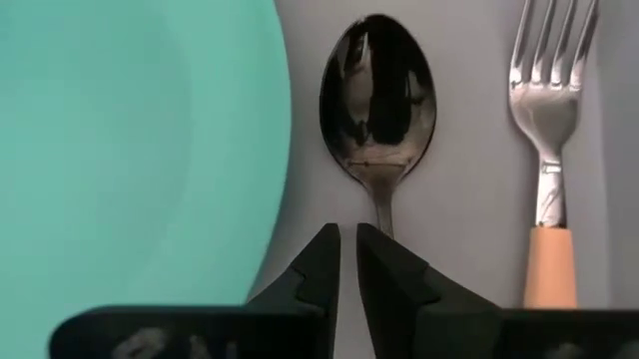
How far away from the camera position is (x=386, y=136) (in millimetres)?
105

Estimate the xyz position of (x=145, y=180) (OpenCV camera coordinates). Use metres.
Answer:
(-0.063, 0.001, 0.119)

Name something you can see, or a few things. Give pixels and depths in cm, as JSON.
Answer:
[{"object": "tan-handled fork", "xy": [549, 150], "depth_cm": 10.4}, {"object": "dark spoon", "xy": [378, 100], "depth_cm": 10.5}]

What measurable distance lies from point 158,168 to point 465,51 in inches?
4.57

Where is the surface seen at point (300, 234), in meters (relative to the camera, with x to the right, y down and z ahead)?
(-0.006, 0.020, 0.114)

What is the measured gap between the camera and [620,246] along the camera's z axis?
0.099 meters

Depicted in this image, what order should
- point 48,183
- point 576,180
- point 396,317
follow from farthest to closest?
1. point 48,183
2. point 576,180
3. point 396,317

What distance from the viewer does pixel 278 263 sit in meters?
0.114

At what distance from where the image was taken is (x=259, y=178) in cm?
10.2

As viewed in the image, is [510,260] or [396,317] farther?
[510,260]

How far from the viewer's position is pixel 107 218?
0.393 feet

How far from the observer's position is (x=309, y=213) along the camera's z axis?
114mm

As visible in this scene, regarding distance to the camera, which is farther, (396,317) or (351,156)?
(351,156)

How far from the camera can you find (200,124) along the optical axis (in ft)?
0.386

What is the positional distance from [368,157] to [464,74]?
4.4cm

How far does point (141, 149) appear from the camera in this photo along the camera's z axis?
0.394 ft

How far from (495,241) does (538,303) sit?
2.1cm

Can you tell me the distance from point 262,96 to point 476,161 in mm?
74
